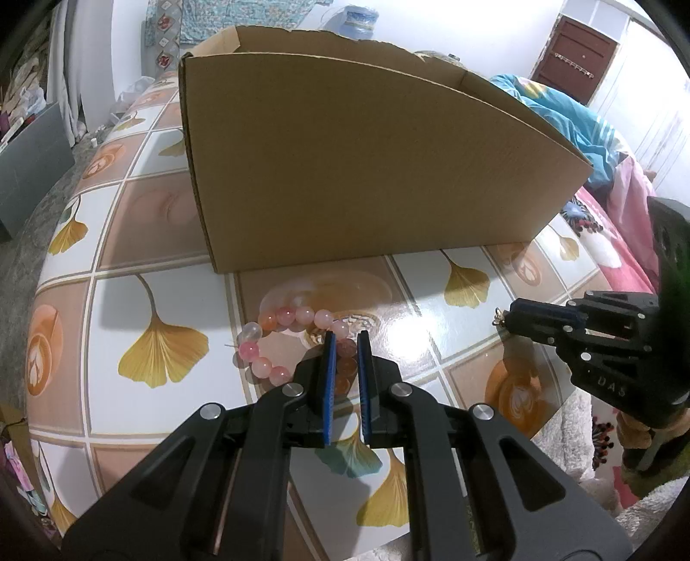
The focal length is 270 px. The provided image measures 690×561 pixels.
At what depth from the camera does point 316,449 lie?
3.93 inches

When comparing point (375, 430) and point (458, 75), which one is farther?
point (458, 75)

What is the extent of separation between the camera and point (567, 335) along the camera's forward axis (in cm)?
11.5

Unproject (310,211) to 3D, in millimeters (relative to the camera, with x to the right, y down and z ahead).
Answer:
(-17, -29, 118)

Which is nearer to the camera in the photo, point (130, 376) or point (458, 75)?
point (130, 376)

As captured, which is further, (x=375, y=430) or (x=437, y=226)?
(x=437, y=226)

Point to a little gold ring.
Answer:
[499,314]

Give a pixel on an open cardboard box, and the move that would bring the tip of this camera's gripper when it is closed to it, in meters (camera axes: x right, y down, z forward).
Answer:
[367, 172], offset (0.009, -0.078, -0.025)

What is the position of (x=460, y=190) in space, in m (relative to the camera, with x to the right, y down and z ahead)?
(0.062, -0.047, 0.131)

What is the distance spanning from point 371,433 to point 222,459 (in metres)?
0.04

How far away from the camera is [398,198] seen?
126 millimetres

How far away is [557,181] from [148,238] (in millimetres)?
296

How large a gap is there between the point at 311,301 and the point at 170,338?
0.260 feet

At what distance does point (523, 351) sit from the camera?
15.6 centimetres

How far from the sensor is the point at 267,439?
2.19 inches

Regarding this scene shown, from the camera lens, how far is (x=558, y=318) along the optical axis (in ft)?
0.42

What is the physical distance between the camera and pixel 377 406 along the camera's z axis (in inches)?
2.89

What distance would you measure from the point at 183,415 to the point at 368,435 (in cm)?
8.7

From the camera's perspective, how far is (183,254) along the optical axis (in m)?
0.14

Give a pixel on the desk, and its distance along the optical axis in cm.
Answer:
(151, 302), 11.6 cm

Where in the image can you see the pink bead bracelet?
(276, 340)
